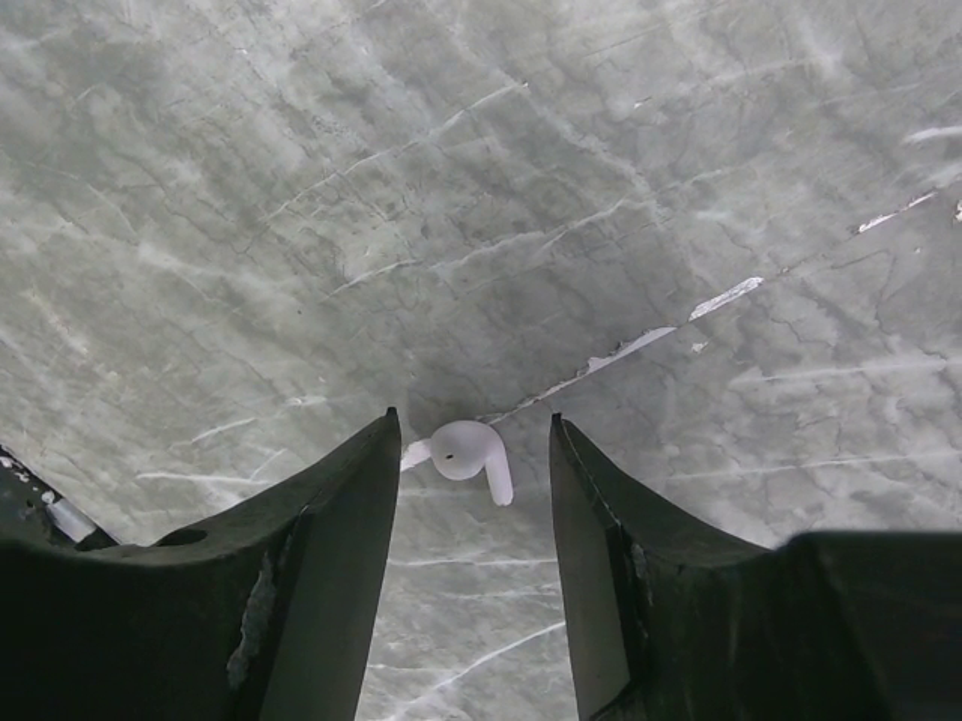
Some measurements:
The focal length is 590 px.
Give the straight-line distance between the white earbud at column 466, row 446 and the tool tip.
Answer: The gap is 5 millimetres.
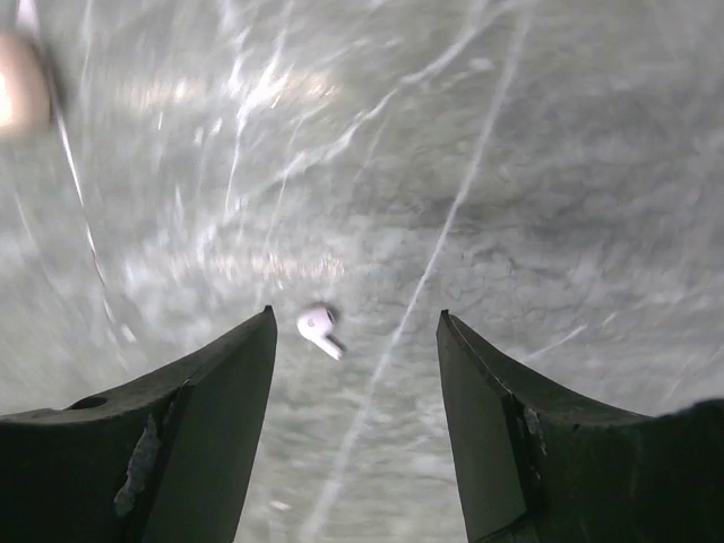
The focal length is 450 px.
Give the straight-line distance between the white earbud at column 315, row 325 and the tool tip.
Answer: The gap is 91 millimetres.
